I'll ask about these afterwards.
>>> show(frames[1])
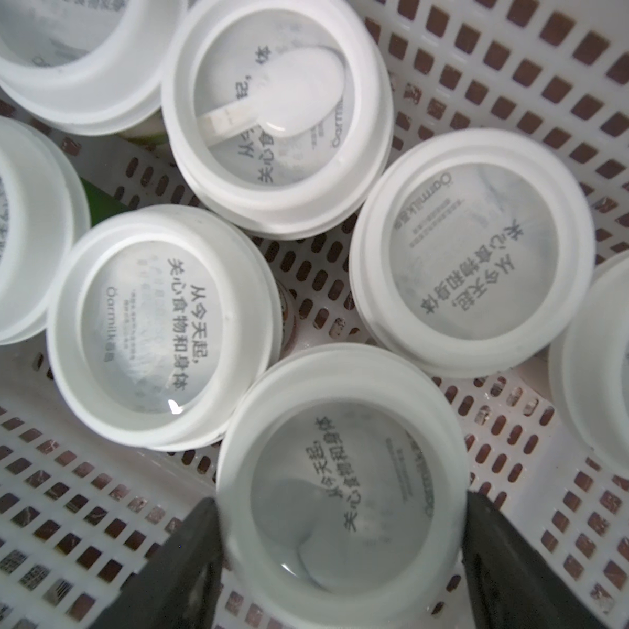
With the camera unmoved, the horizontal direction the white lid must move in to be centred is left.
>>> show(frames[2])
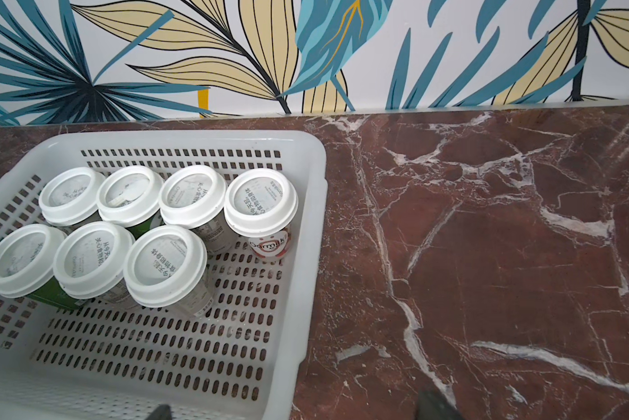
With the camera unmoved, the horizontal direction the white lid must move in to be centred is right.
